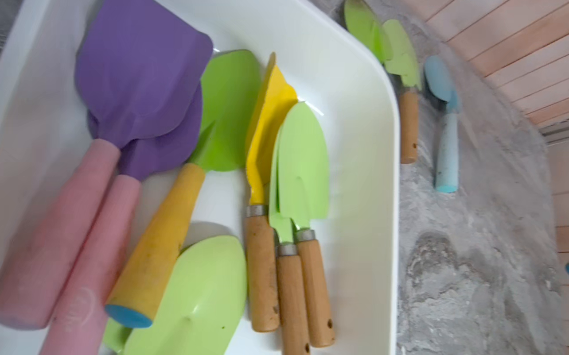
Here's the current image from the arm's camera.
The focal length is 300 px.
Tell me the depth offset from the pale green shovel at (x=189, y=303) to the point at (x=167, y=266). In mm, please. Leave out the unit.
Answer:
-26
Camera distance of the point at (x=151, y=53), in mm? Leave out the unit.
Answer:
194
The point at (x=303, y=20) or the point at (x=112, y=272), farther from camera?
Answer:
point at (x=303, y=20)
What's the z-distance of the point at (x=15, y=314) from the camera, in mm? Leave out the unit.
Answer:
123
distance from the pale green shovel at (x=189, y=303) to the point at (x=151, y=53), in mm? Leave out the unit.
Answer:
153
